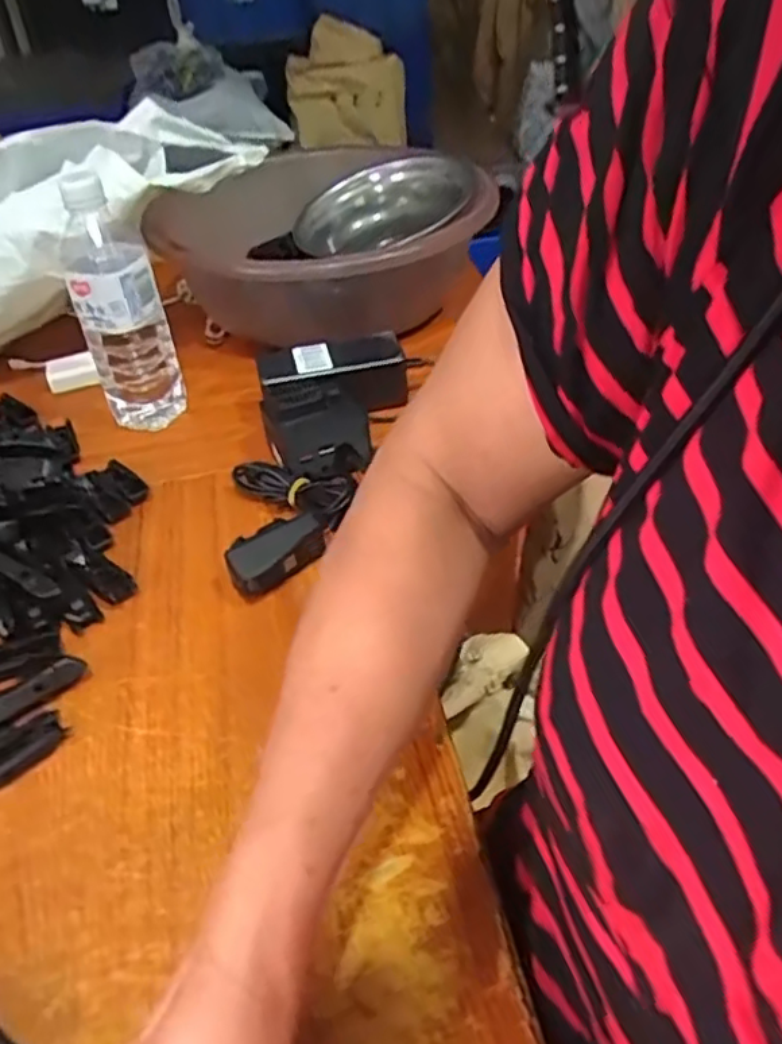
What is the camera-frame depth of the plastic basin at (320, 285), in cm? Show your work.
Edge pixels: (142, 234), (498, 197)
Real span across the view ≈ 39.9 cm
Span in the image = √((498 - 142)² + (234 - 197)²) = 358 px
Focal length ≈ 760 px
Distance from the camera = focal length · real span / span in the image = 760 · 39.9 / 358 = 84.7 cm
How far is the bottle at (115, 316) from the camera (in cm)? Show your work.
Edge pixels: (77, 171), (155, 431)
Real span across the view ≈ 23.0 cm
Span in the image = √((155 - 77)² + (431 - 171)²) = 271 px
Distance from the camera = focal length · real span / span in the image = 760 · 23.0 / 271 = 64.5 cm
